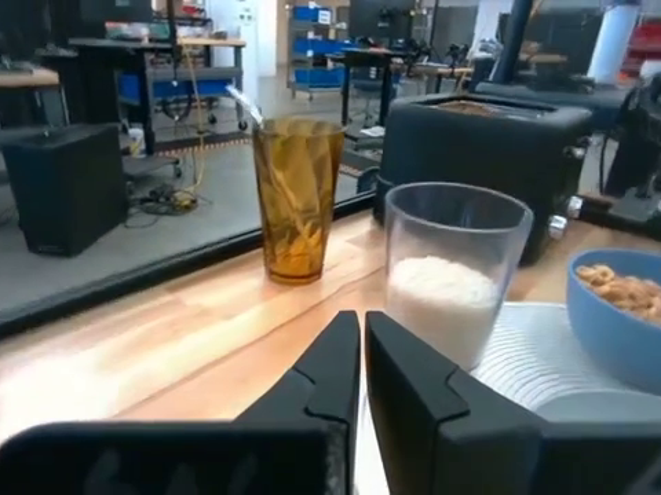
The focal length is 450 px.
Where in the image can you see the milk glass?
[455, 275]

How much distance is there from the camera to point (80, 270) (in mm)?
2118

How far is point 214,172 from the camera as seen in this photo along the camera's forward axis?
3.716 m

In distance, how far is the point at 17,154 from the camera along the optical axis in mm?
2005

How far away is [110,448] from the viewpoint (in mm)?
34

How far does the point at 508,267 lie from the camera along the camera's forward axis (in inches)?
10.05

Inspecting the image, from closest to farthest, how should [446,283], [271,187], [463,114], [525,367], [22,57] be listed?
1. [446,283]
2. [525,367]
3. [271,187]
4. [463,114]
5. [22,57]

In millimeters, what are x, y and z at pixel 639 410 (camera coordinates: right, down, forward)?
(204, 108, 295)

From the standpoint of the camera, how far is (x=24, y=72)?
240.0 cm

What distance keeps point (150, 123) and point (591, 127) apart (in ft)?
11.563

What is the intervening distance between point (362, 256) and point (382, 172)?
0.129 metres

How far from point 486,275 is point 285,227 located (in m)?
0.235

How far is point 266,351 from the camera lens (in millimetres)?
362

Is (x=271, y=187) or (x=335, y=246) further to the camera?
(x=335, y=246)

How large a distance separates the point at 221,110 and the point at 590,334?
5.095 metres

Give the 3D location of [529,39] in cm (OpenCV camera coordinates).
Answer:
(49.8, -52.3, 112.8)

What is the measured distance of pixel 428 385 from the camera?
0.068 meters

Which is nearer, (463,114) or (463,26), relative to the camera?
(463,114)
